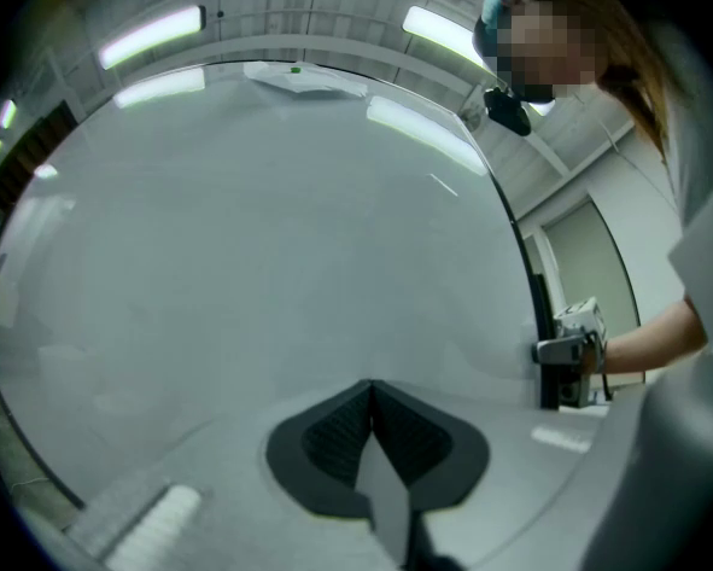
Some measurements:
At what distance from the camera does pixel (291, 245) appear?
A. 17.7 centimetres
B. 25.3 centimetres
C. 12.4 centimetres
C. 12.4 centimetres
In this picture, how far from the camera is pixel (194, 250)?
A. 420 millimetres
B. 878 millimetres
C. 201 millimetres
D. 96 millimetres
D. 96 millimetres
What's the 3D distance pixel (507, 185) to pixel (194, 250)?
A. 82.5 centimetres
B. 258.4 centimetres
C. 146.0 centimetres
B. 258.4 centimetres
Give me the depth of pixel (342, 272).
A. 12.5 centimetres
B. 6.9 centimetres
A. 12.5 centimetres
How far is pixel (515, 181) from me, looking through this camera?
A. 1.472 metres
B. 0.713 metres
A. 1.472 metres
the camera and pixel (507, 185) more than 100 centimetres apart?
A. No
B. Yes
B. Yes
